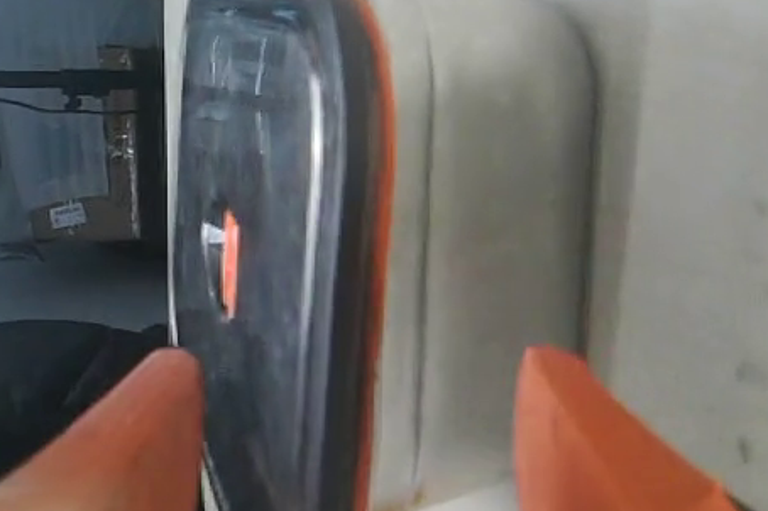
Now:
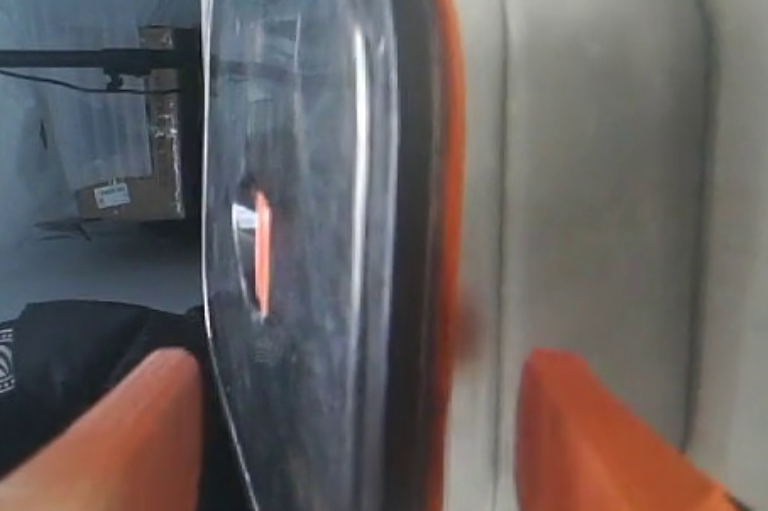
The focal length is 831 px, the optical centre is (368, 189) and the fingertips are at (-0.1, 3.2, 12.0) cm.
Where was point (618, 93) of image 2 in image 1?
[521, 134]
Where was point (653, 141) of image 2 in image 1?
[550, 171]
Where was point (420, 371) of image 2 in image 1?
[355, 354]
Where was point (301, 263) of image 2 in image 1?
[264, 269]
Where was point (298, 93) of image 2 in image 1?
[265, 132]
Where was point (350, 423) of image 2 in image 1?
[300, 397]
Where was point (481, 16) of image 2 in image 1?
[412, 74]
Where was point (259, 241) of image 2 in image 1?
[227, 254]
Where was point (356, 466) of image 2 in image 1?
[303, 434]
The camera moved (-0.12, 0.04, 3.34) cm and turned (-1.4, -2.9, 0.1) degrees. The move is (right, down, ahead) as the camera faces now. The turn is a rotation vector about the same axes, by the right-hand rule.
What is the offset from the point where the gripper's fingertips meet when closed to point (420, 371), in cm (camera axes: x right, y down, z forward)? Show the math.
In image 1: (355, 354)
Lens distortion: small
With the camera's turn undone = (355, 354) rotated by (1.4, 2.9, -0.1) degrees = (397, 333)
Parallax in y = 333 − 371 = -38 px
Pixels from centre = 333 − 189 = 144 px
Depth = (focal length × move down − pixels from centre × move ahead) ÷ parallax = (831 × 0.04 − 144 × 3.34) ÷ (-38) = (33.24 − 480.96) ÷ (-38) = -447.72 ÷ (-38) = 11.8 cm
Right of the camera = (x − centre x) × depth ÷ focal length = (420 − 368) × 11.8 ÷ 831 = 0.7 cm
Down from the camera = (y − centre y) × depth ÷ focal length = (371 − 189) × 11.8 ÷ 831 = 2.6 cm
From the fingertips = (right, down, depth) − fingertips = (0.7, 2.6, 11.8) − (-0.1, 3.2, 12.0) = (0.8, -0.6, -0.2) cm
Between the fingers? yes
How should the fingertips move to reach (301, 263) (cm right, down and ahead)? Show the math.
In image 1: (264, 269)
Lens distortion: small, but the parallax is too slight for a reliable depth
Depth by eye ≈ 15.8 cm
Right of the camera = (x − centre x) × depth ÷ focal length = (301 − 368) × 15.8 ÷ 831 = -1.3 cm
Down from the camera = (y − centre y) × depth ÷ focal length = (263 − 189) × 15.8 ÷ 831 = 1.4 cm
From the fingertips = (right, down, depth) − fingertips = (-1.3, 1.4, 15.8) − (-0.1, 3.2, 12.0) = (-1.2, -1.8, 3.8) cm
Between the fingers? no
